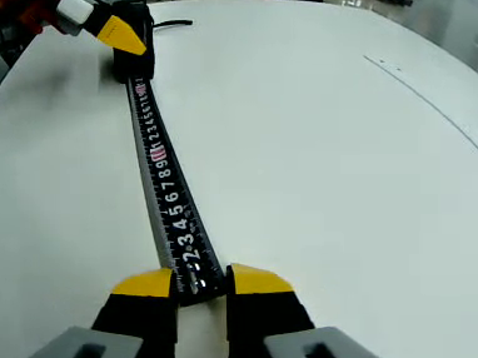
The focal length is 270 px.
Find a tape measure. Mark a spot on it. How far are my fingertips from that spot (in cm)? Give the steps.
Where the fingertips would meet: at (213, 264), depth ~ 12.5 cm
Tape measure: at (182, 239), depth ~ 13.1 cm
Ahead = object depth - fingertip depth = 13.1 - 12.5 = 0.6 cm
Right of the fingertips ~ -1.6 cm
Down from the fingertips ~ -1.2 cm
Total distance = sqrt(ahead**2 + right**2 + down**2) = sqrt(0.6**2 + (-1.6)**2 + (-1.2)**2) = 2.1 cm
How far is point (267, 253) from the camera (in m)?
0.140
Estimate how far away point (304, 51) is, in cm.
37.1
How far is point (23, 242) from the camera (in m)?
0.134
